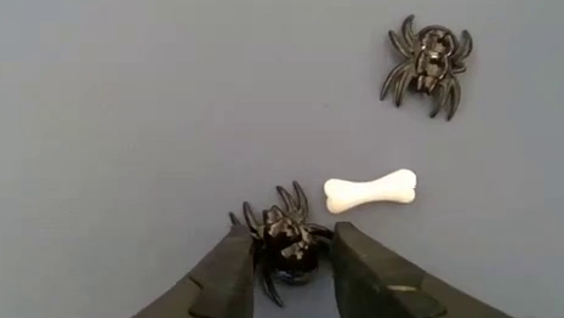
Identify whether the white bone @ 371,189 is left or right of the gripper in the image. Answer: Right.
